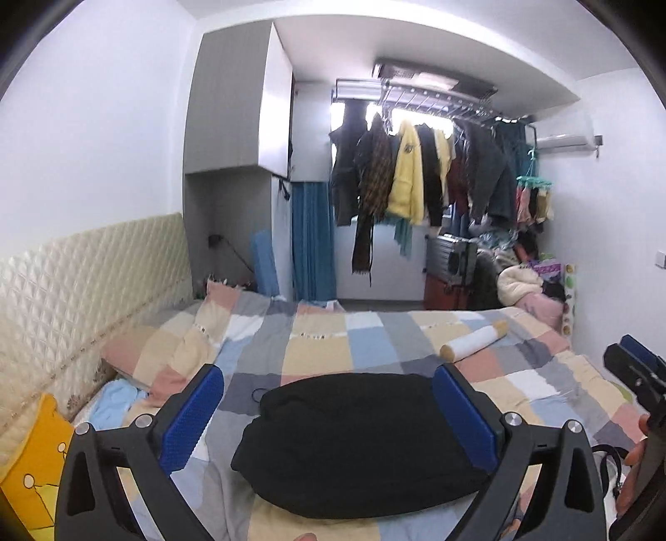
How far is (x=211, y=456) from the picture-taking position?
17.36 inches

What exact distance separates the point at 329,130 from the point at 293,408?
7.672 feet

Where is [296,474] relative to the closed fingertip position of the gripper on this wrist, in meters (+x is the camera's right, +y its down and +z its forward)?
(-0.055, 0.265, 0.208)

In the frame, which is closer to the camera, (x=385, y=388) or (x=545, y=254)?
(x=385, y=388)

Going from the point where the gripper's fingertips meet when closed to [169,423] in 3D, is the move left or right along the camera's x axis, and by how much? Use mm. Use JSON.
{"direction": "left", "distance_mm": 53}

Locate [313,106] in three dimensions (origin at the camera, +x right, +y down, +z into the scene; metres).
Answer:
(-0.151, -1.740, 1.960)

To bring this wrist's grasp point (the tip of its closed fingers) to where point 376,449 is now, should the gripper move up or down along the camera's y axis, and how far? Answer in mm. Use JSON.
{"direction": "down", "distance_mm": 236}

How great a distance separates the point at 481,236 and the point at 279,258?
189.2 cm

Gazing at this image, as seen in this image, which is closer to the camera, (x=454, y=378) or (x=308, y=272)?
(x=454, y=378)

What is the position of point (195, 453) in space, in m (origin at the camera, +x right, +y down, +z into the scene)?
(-0.313, 0.378, 0.445)

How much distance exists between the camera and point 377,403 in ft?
1.646

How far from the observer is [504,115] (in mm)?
1384

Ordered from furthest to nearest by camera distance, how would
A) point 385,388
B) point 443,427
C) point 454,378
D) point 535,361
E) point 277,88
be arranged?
point 277,88 > point 535,361 > point 385,388 > point 443,427 > point 454,378

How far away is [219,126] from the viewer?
1.102 meters

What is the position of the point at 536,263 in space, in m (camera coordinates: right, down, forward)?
(1.794, -0.237, 1.673)

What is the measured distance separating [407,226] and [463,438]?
6.799ft

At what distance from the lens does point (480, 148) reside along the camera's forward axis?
140.2 cm

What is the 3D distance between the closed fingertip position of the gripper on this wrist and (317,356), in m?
0.793

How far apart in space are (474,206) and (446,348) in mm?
1292

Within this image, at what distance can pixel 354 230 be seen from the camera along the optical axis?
251.6cm

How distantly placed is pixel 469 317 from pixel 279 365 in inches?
37.95

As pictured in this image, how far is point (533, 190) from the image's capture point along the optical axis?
4.798ft

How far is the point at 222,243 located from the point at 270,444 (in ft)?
5.156

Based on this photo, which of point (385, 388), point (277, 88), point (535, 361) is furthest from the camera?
point (277, 88)

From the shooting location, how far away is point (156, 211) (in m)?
1.100

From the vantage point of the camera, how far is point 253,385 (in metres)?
0.724

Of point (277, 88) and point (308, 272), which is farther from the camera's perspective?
point (308, 272)
